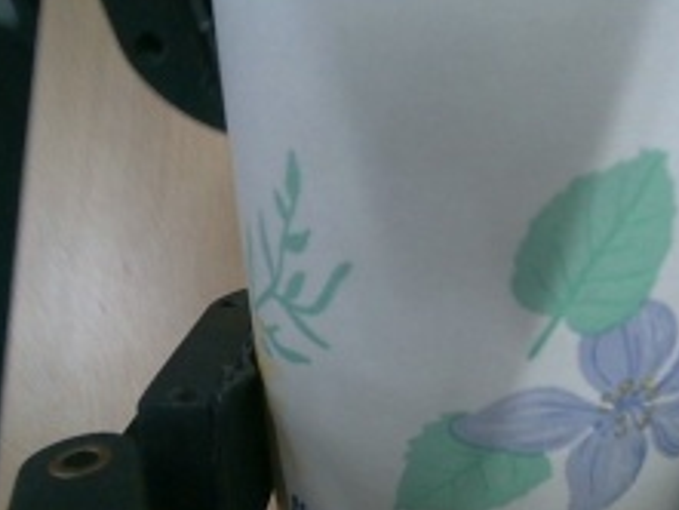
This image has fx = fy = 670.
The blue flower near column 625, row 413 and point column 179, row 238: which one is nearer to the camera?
the blue flower near column 625, row 413
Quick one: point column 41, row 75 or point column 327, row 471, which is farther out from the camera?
point column 41, row 75
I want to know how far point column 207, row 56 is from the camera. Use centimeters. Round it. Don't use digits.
eight centimetres
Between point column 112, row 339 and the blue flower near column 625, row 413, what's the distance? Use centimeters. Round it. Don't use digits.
fifteen centimetres
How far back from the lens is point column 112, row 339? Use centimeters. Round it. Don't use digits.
seventeen centimetres
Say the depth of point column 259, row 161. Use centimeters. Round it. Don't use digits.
five centimetres
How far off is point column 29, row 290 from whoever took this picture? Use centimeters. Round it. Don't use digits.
eighteen centimetres
